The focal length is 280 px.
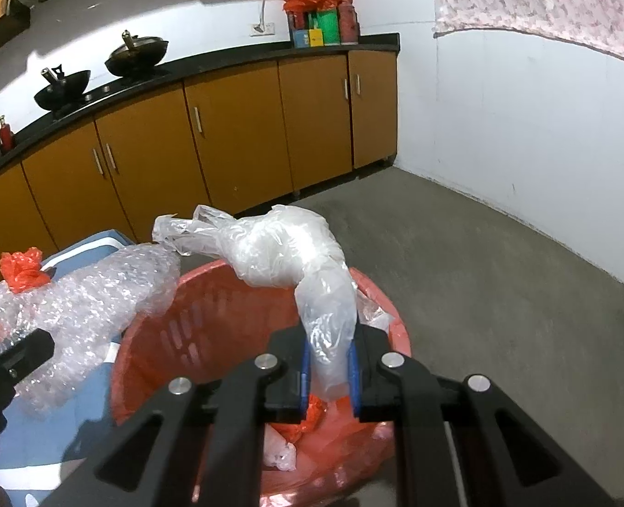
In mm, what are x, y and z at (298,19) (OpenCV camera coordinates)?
(-104, -1384, 1244)

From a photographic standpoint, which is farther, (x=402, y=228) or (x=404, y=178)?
(x=404, y=178)

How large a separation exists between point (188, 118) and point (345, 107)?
30.26 inches

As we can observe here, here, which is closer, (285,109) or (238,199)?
(285,109)

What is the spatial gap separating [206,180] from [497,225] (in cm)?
132.8

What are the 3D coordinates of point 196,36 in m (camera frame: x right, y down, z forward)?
(-0.679, -1.197, 1.131)

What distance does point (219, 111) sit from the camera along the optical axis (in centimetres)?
98.7

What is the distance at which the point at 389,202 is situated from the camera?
4.408 feet

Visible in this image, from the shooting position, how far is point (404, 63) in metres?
1.24

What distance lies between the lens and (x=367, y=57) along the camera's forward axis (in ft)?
3.83

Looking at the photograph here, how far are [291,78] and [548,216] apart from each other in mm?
1336

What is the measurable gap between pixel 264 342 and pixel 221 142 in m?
0.95

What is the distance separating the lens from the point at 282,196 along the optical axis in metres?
1.40

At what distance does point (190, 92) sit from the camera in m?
0.88

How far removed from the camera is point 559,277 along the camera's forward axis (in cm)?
79.2

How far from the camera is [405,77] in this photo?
1.29 m

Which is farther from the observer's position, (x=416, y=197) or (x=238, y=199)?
(x=416, y=197)
